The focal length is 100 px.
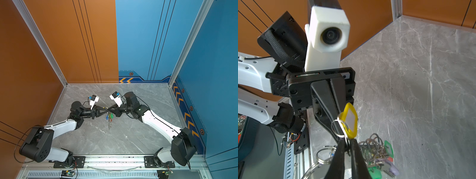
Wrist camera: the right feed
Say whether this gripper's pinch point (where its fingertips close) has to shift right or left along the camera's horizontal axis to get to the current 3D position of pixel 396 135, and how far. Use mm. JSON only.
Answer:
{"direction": "right", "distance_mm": 121}

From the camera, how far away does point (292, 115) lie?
0.373m

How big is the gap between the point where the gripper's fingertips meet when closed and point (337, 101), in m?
0.044

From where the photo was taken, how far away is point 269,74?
191 mm

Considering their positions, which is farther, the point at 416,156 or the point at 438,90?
the point at 438,90

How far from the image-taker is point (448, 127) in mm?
274

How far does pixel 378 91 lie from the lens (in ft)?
1.309

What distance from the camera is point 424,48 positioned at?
0.428 meters

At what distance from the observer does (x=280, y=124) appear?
1.083ft

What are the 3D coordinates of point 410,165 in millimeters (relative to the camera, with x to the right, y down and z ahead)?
(127, 171, 260)

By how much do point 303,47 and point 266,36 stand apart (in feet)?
0.173

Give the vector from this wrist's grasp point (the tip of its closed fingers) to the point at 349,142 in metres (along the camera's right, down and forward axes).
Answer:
(0.002, -0.001, 0.001)

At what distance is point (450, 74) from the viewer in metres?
0.339

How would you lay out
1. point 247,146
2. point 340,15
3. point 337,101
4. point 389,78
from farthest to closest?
point 247,146, point 389,78, point 337,101, point 340,15

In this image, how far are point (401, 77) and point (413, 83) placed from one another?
0.157 feet

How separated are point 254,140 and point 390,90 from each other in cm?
74.3

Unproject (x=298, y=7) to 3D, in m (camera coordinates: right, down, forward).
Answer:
(-0.267, -0.348, 0.424)

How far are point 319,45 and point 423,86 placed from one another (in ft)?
1.185

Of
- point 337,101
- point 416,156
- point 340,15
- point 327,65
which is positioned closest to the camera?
point 340,15

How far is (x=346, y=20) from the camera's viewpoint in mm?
87

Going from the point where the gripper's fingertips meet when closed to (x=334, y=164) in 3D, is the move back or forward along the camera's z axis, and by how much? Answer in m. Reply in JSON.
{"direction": "back", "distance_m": 0.030}

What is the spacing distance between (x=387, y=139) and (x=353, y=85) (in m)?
0.214

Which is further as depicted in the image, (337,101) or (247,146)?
(247,146)

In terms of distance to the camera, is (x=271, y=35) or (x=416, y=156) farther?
(x=416, y=156)

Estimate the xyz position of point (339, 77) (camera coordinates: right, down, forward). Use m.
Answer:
(-0.025, -0.016, 0.140)

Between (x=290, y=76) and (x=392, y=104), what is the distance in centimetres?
31.4

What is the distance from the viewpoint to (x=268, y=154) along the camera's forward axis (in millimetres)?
431
